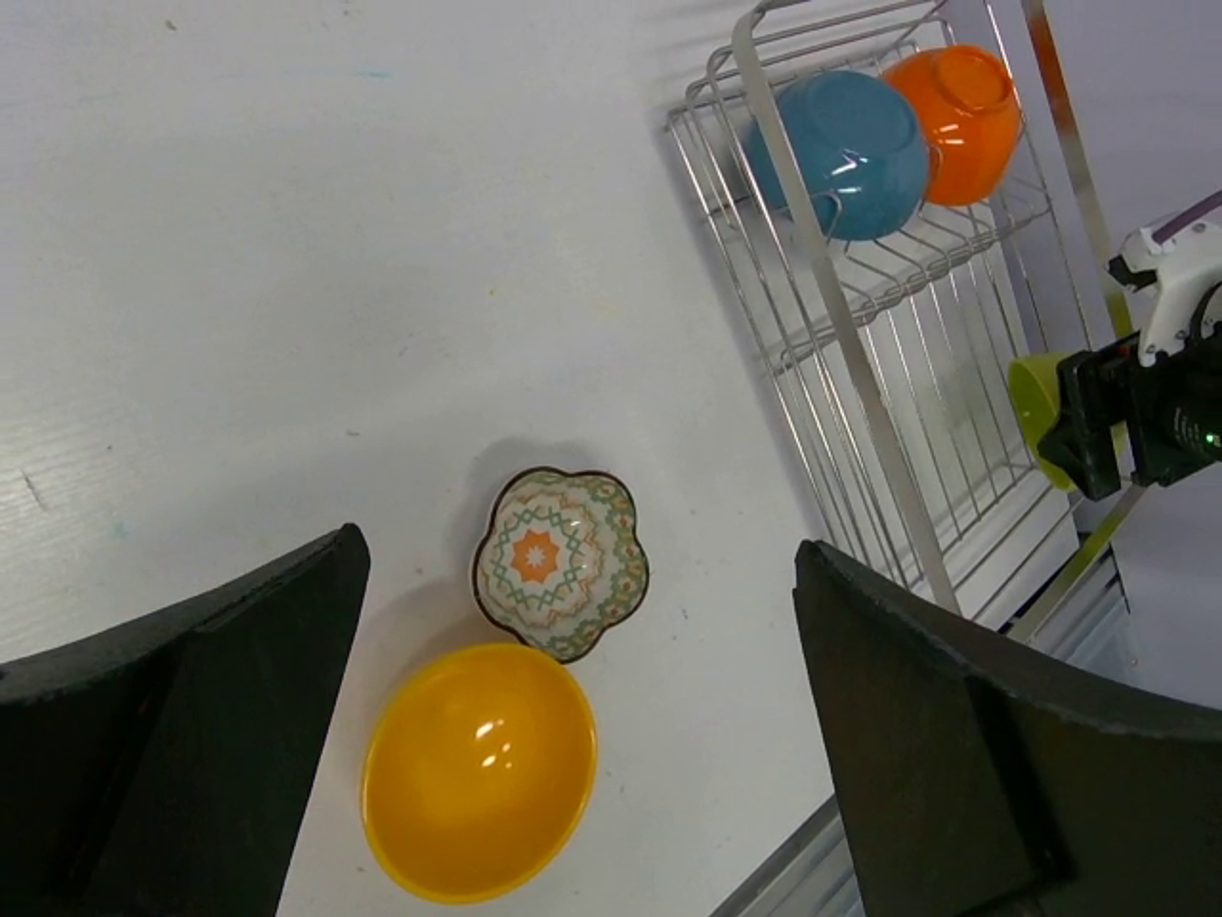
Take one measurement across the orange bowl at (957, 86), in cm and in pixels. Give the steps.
Physical span ≈ 10.0 cm
Opposite edges: (936, 50), (988, 192)
Apparent span = √((988 − 936)² + (192 − 50)²) = 151 px
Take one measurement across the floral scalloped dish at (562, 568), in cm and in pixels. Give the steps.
Physical span ≈ 9.0 cm
Opposite edges: (490, 521), (642, 597)
Apparent span = √((642 − 490)² + (597 − 521)²) = 170 px
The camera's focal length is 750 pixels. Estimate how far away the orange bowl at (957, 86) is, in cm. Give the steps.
Distance from the camera = focal length × physical span / apparent span = 750 × 10.0 / 151 = 49.7 cm
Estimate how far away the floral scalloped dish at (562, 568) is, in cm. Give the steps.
Distance from the camera = focal length × physical span / apparent span = 750 × 9.0 / 170 = 39.7 cm
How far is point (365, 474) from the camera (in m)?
0.361
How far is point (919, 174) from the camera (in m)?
0.440
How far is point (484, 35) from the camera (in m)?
0.403
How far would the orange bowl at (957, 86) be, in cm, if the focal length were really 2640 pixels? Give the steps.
Distance from the camera = focal length × physical span / apparent span = 2640 × 10.0 / 151 = 174.8 cm
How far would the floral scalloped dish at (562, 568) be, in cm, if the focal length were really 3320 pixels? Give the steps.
Distance from the camera = focal length × physical span / apparent span = 3320 × 9.0 / 170 = 175.8 cm
